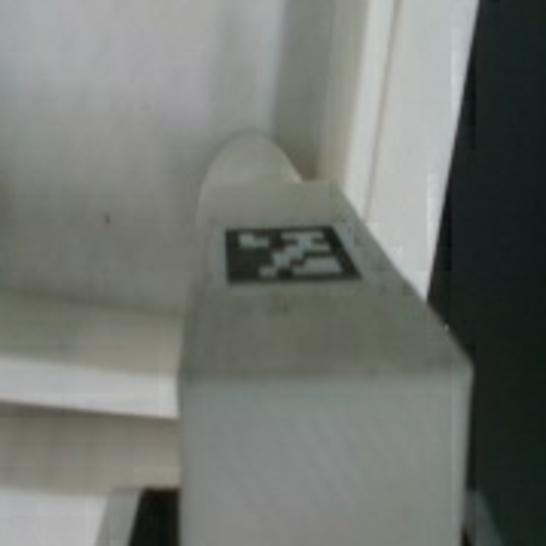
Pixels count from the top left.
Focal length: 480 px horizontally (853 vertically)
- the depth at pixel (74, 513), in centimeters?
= 13.1
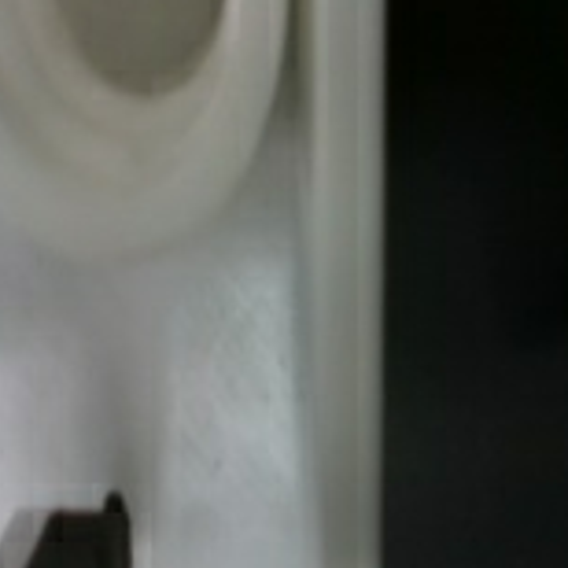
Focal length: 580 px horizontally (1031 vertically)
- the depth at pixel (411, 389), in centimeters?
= 9.7
